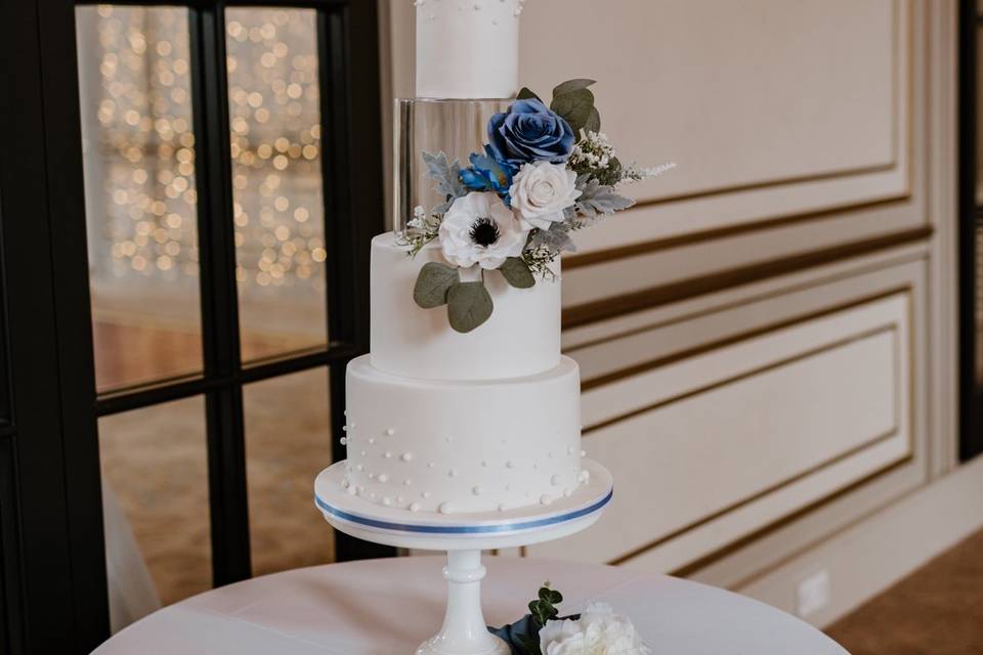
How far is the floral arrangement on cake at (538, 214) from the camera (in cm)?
208.1
